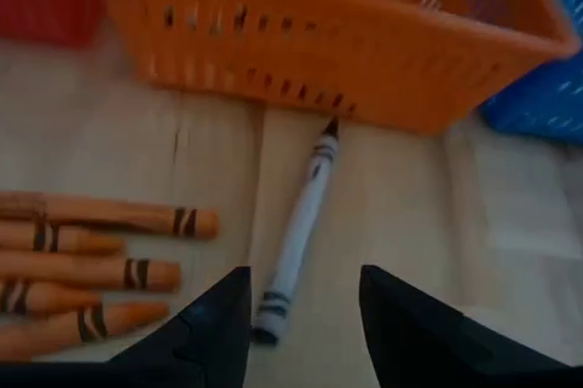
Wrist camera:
- For alignment with the red basket at (58, 19), how should the TCP move sideways and vertically in the tool frame, in m?
- Left: 0.084 meters, then up: 0.072 meters.
- What planar move lines the claw up with the blue basket at (579, 103), no forward motion, in m?
- Right: 0.114 meters, then up: 0.043 meters.
- How much approach distance remains between the fingertips and the blue basket at (579, 103), in m?
- 0.065 meters.
- Guess how far the red basket at (58, 19) is from the lens. (Unit: m)
- 0.136 meters.
